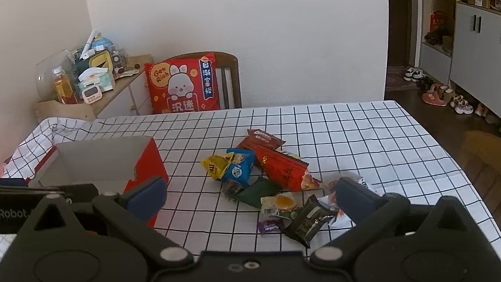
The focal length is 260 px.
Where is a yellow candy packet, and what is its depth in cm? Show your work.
Location: (216, 166)
Opposite edges: (206, 158), (226, 168)
Size in pixels = √((226 − 206)² + (168 − 158)²) = 22 px
Physical size ≈ 4.2 cm
Distance from the camera = focal length × physical size / size in pixels = 260 × 4.2 / 22 = 49.6 cm
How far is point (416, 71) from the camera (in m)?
2.498
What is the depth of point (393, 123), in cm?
59.9
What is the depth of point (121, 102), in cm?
99.1
